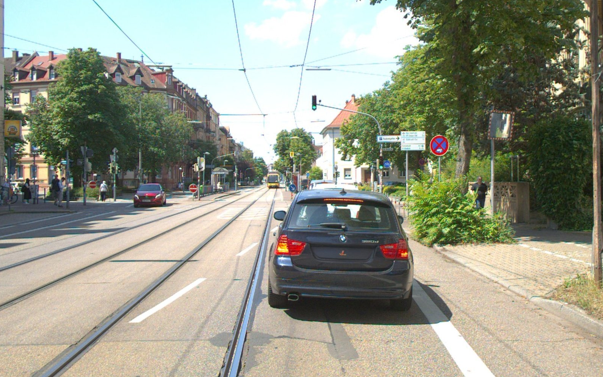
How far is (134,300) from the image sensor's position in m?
8.08

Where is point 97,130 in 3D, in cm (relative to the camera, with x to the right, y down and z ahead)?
(-1885, -511, 5718)

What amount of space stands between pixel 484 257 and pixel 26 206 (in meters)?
33.6

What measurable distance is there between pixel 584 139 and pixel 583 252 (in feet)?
19.1

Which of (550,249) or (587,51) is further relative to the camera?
(587,51)

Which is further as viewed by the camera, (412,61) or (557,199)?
(412,61)

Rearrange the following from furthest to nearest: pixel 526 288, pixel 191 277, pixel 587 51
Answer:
pixel 587 51
pixel 191 277
pixel 526 288

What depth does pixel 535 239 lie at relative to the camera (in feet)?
51.5

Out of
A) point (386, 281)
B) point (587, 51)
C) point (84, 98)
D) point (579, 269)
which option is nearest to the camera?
point (386, 281)

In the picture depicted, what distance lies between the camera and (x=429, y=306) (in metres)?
7.78

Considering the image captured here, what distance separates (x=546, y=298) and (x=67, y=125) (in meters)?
55.1

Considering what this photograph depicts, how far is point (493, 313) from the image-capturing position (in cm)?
743

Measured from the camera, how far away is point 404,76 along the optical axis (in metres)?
46.5

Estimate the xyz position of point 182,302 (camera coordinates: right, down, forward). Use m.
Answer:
(-1.53, 1.39, 7.93)

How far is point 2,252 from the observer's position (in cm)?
1430

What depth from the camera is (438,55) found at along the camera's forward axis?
18.5m

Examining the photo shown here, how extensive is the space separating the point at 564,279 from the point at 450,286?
177 cm

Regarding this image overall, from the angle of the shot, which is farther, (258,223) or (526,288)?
(258,223)

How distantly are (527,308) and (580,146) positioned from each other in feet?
36.7

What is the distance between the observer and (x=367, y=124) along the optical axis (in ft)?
190

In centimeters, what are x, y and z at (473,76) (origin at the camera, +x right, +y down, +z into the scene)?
(561, -346, 1959)

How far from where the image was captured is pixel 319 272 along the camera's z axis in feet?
21.9

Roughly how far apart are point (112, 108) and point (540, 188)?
156 ft
